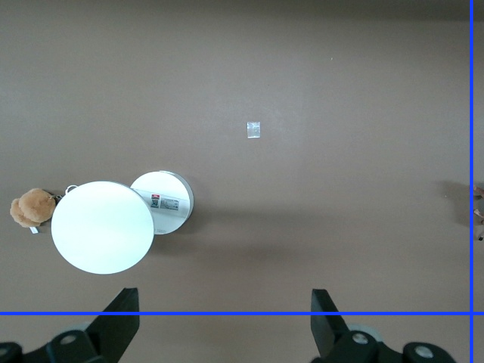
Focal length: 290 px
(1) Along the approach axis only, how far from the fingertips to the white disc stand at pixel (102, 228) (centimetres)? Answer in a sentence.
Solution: Along where the gripper points, the separation between its tips and the white disc stand at pixel (102, 228) is 19.3 centimetres.
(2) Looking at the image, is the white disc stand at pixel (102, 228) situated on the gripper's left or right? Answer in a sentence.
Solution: To reach the white disc stand at pixel (102, 228), the hand has to go left.
